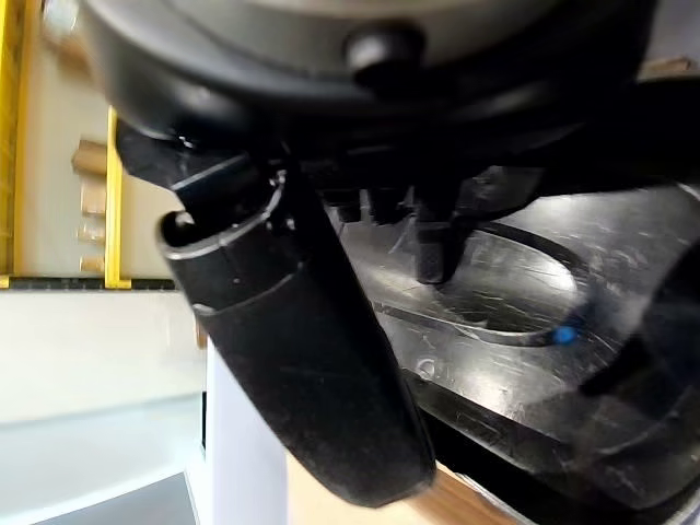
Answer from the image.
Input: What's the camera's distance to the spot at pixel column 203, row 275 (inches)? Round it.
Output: around 2 inches
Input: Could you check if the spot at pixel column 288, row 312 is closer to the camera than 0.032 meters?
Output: no
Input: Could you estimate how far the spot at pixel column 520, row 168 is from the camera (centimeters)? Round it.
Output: around 14 centimeters
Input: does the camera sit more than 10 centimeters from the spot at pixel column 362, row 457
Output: no
